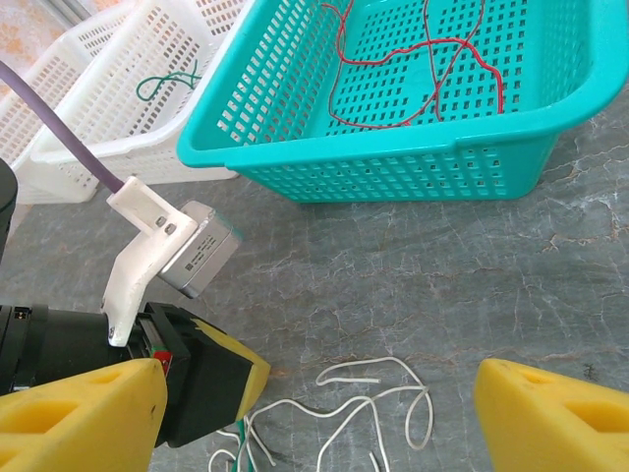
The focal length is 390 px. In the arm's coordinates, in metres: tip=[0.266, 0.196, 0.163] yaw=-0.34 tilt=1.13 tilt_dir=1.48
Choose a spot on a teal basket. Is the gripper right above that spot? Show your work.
Teal basket: pixel (260, 123)
Where the gripper would land: (449, 444)
Error right in the picture ≈ -0.097 m
Error up in the picture ≈ 0.239 m
Picture right, in the arm's axes = (cos(yaw), sin(yaw)) = (cos(-0.34), sin(-0.34)) = (0.943, -0.333)
Picture up, in the arm's axes = (-sin(yaw), cos(yaw)) = (0.333, 0.943)
Move = error right · picture right + error up · picture up = -0.097 · (0.943, -0.333) + 0.239 · (0.333, 0.943) = (-0.012, 0.258) m
Goal = tip + move = (0.266, 0.196) + (-0.012, 0.258) = (0.254, 0.454) m
Distance to move = √((-0.012)² + 0.258²) = 0.258 m
Lined up (within 0.02 m)? 0.258 ≥ 0.02, so no
